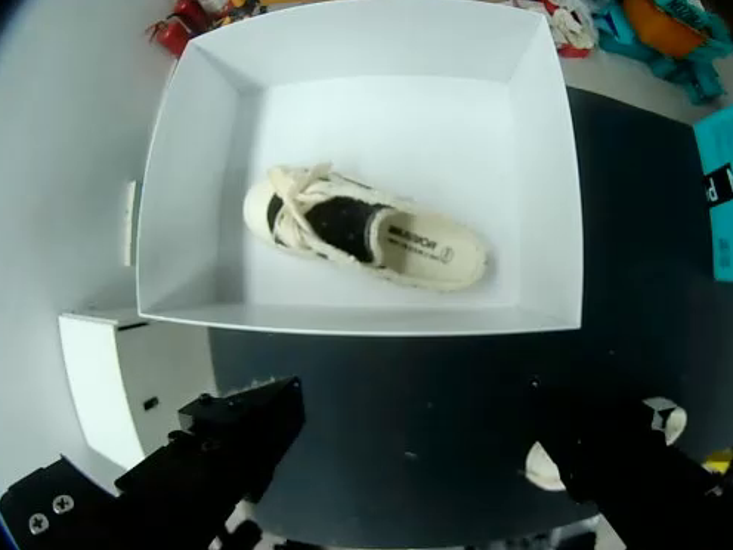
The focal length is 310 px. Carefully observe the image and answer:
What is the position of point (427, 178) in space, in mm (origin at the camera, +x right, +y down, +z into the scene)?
(67, -109, 335)

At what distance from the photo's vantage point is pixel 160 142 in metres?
0.248

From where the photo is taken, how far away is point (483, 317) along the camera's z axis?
0.870 ft

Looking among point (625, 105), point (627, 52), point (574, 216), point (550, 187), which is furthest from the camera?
point (627, 52)

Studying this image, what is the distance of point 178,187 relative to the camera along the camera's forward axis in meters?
0.289

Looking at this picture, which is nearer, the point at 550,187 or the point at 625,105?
the point at 550,187

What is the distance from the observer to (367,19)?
9.38 inches

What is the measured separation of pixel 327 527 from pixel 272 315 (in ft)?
1.172

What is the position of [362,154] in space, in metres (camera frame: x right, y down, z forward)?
(-0.007, -0.139, 0.345)

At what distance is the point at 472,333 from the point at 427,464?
0.245m

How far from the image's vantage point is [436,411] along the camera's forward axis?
0.337 metres

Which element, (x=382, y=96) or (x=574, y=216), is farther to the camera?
(x=382, y=96)

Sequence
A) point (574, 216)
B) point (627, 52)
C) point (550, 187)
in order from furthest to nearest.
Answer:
1. point (627, 52)
2. point (550, 187)
3. point (574, 216)

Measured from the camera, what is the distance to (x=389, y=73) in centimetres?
33.5

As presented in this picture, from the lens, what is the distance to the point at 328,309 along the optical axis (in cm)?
33.4

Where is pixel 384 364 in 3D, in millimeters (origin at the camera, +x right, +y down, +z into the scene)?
(19, 101, 344)

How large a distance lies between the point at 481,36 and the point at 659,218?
349 mm

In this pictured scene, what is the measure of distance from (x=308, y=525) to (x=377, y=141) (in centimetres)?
55.6

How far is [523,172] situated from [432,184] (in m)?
0.104

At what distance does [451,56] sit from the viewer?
288mm

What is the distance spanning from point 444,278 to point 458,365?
0.350 ft

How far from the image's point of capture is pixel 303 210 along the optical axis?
0.282 m

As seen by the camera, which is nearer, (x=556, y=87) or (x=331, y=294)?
(x=556, y=87)
